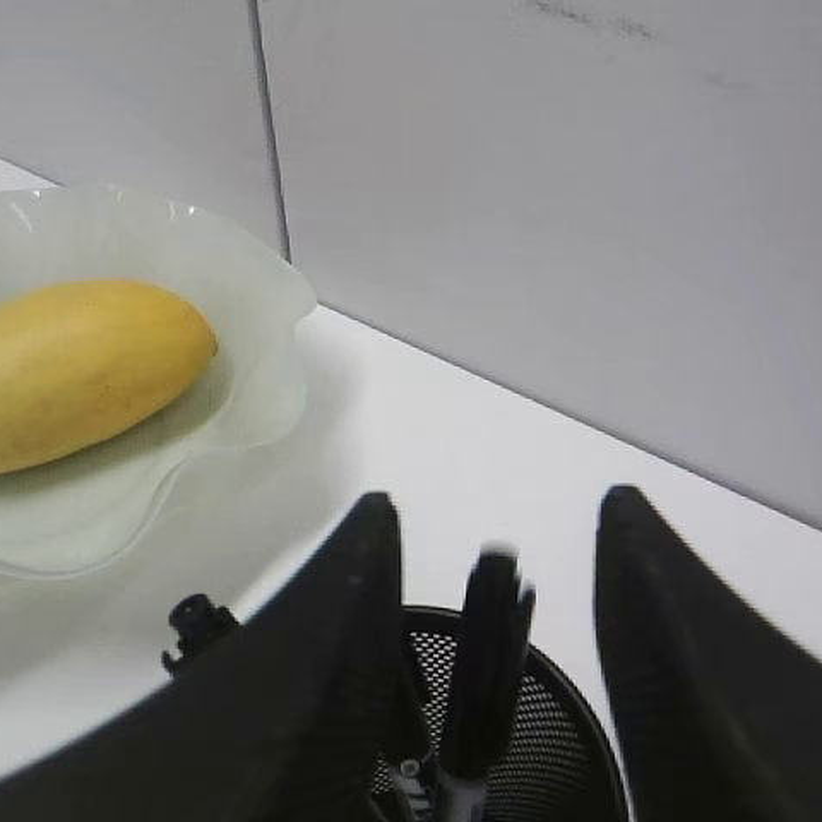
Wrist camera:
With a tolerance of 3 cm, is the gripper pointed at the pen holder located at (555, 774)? No
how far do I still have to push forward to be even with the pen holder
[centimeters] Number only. 2.1
